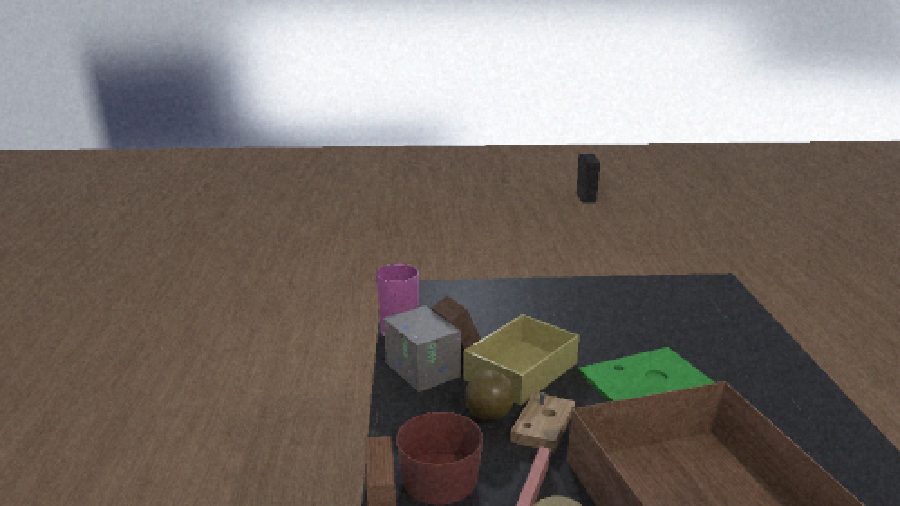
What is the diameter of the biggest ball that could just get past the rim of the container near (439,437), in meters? 0.097 m.
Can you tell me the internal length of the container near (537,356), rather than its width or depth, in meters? 0.140 m.
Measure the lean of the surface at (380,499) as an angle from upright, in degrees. 0 degrees.
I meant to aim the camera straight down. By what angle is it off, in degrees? 67 degrees.
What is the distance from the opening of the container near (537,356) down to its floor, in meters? 0.046 m.
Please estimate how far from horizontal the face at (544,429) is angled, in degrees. 1 degree.
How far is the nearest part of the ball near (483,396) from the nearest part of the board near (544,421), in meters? 0.014 m.
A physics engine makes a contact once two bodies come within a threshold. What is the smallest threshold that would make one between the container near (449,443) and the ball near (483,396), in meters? 0.062 m.
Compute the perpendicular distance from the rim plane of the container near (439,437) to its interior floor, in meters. 0.059 m.
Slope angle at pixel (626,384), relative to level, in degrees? 0 degrees.
